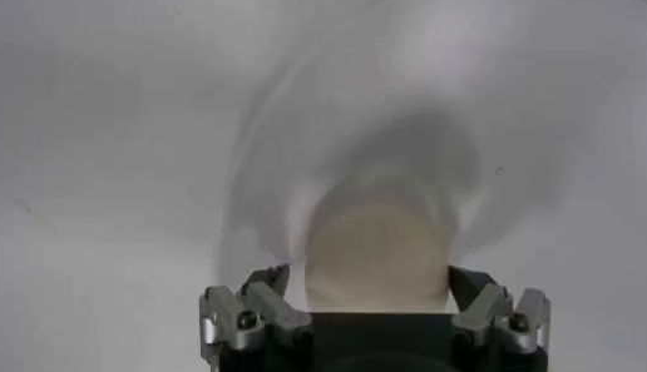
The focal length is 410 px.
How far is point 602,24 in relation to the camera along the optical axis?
21.3cm

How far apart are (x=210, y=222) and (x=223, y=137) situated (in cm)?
5.2

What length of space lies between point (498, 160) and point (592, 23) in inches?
3.55

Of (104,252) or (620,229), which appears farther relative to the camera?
(104,252)

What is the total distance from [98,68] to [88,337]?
16.4cm

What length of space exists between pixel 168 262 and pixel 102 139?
0.08 m

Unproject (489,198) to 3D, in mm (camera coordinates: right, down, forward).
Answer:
(98, 7, 236)

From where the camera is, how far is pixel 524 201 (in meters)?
0.23

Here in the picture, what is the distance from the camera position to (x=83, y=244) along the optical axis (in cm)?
25.8

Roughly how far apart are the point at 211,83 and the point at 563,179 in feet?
0.71

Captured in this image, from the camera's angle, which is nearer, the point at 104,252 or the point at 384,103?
the point at 384,103

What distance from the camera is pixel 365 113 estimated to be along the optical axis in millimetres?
232

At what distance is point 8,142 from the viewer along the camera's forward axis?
25.8 cm

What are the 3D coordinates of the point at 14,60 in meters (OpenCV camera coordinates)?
(-0.185, -0.076, 0.256)

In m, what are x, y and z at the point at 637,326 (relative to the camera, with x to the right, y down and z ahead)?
(0.188, 0.084, 0.233)

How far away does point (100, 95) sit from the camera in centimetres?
25.3

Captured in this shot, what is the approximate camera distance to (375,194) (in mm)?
241

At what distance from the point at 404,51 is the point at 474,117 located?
2.17 inches

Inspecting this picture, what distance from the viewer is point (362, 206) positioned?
0.800 ft

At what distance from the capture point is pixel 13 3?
0.25m
